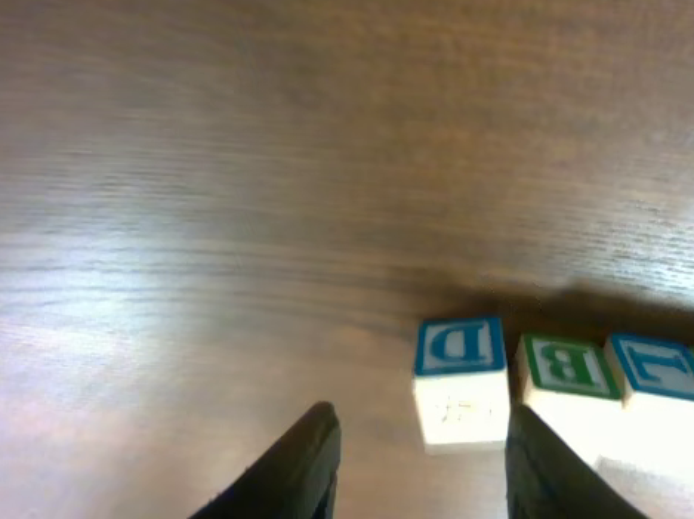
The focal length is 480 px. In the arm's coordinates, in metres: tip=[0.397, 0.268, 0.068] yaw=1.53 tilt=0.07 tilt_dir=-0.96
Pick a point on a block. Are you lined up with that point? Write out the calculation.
Block: pixel (460, 373)
Where the gripper would land: (433, 252)
Error right in the image: about 0.010 m
Error up in the image: about -0.026 m
Image right, in the arm's axes = (cos(yaw), sin(yaw)) = (cos(1.53), sin(1.53)) = (0.041, 0.999)
Image up, in the arm's axes = (-sin(yaw), cos(yaw)) = (-0.999, 0.041)
Move = error right * image right + error up * image up = 0.010 * (0.041, 0.999) + (-0.026) * (-0.999, 0.041) = (0.026, 0.009) m
Goal = tip + move = (0.397, 0.268) + (0.026, 0.009) = (0.423, 0.277) m
Length of the move = sqrt(0.026^2 + 0.009^2) = 0.028 m
Lined up (within 0.02 m)? 0.028 >= 0.02, so no
